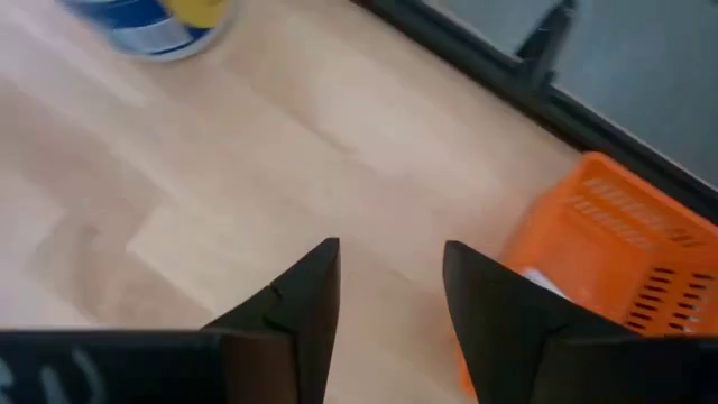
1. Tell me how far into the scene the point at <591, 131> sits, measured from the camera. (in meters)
0.259m
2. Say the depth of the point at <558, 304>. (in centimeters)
6.7cm
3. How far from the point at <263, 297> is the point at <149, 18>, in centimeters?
21.4cm
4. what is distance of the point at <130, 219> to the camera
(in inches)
9.6in
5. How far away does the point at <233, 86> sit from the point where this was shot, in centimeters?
26.0cm
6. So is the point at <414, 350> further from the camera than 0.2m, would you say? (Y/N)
Y
